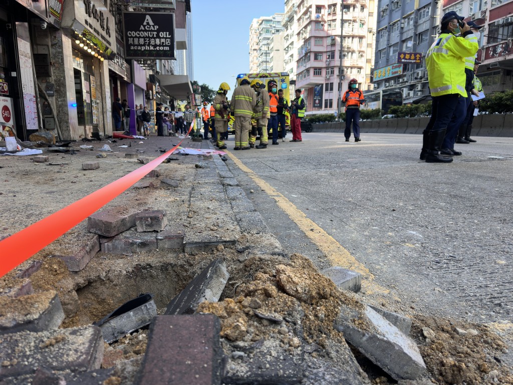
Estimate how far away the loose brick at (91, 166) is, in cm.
557.8
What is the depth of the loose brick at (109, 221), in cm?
220.9
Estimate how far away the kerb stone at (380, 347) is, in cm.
127.6
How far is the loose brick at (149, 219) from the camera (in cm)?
225.6
